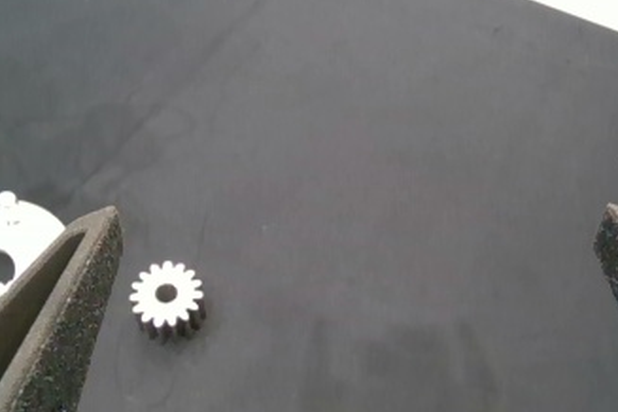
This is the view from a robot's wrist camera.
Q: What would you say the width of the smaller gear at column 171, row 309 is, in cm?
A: I'd say 4.8 centimeters.
